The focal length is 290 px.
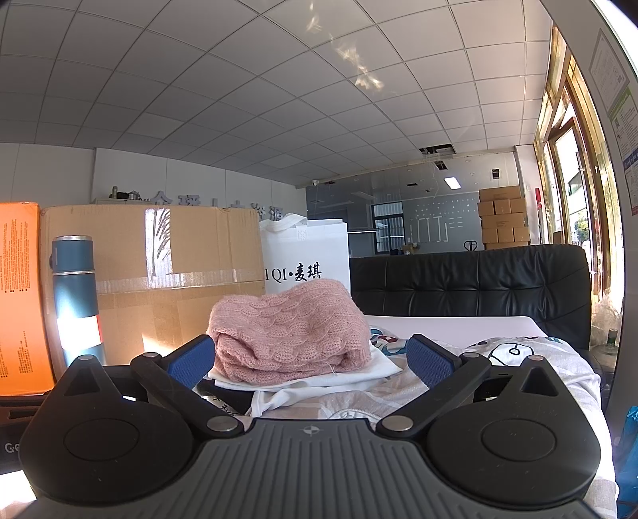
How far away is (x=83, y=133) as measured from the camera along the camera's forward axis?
2582 mm

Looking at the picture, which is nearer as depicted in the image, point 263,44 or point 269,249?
point 269,249

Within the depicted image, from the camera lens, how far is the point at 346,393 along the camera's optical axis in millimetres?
283

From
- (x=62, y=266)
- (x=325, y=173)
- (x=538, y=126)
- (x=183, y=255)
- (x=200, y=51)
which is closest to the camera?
(x=62, y=266)

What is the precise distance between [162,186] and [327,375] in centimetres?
440.1

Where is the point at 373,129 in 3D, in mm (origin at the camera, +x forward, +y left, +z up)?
(3656, -879, 1841)

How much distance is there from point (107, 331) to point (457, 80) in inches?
131.63

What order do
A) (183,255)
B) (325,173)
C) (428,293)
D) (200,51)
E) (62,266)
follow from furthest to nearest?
(325,173), (200,51), (428,293), (183,255), (62,266)

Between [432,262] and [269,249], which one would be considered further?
[432,262]

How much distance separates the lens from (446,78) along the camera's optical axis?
7.604 ft

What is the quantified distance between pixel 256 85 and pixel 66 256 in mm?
2837

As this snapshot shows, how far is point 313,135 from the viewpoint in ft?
12.611

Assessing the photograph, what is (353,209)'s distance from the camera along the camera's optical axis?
616.8cm

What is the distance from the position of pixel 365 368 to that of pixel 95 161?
4287mm

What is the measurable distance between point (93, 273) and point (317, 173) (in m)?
5.480

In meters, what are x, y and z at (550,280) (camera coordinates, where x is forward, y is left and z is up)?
(1.077, -1.168, -0.068)

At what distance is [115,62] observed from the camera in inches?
65.22

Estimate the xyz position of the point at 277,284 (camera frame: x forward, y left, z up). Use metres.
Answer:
(0.685, 0.069, -0.043)

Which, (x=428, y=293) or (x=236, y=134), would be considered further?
(x=236, y=134)

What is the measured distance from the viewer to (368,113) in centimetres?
321.8

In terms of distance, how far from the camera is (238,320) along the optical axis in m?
0.339

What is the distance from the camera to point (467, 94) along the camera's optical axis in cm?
257.5

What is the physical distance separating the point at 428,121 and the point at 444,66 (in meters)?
1.227
